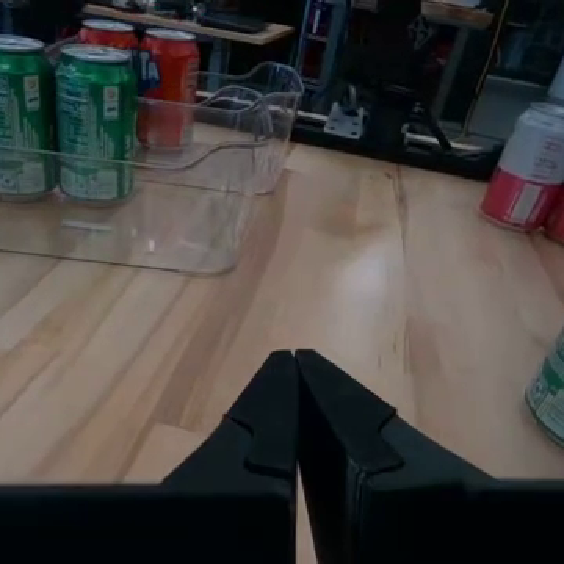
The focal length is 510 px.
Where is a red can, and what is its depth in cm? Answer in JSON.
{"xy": [549, 133], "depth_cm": 49.3}
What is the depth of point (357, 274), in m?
0.422
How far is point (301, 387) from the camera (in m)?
0.086
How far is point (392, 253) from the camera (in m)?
0.465
